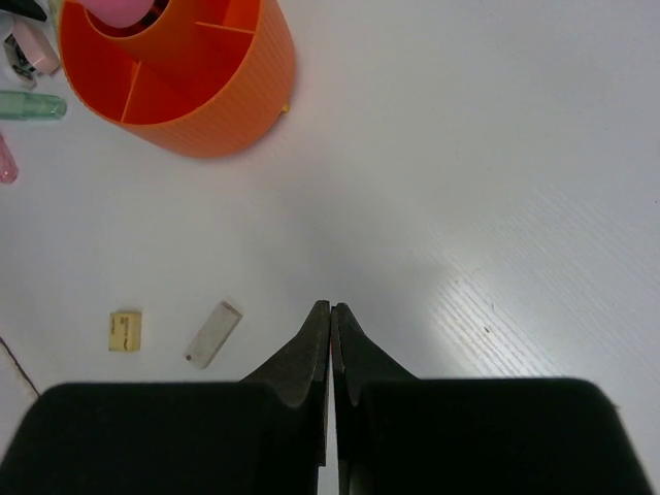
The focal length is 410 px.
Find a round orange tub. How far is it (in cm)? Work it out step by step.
Location: (211, 108)
Endpoints: (67, 78), (295, 78)
Size in pixels = 295 − 67 = 228 px
Physical size ≈ 15.3 cm
Depth = focal length × physical size / size in pixels = 410 × 15.3 / 228 = 27.5 cm
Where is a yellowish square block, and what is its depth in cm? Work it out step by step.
Location: (125, 330)
Endpoints: (124, 351), (126, 312)
Size in pixels = √((126 − 124)² + (351 − 312)²) = 39 px
Physical size ≈ 3.2 cm
Depth = focal length × physical size / size in pixels = 410 × 3.2 / 39 = 33.6 cm
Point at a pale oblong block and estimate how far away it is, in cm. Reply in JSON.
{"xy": [213, 333], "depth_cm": 32.5}
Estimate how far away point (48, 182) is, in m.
0.38
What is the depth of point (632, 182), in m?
0.28
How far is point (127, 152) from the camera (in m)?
0.36
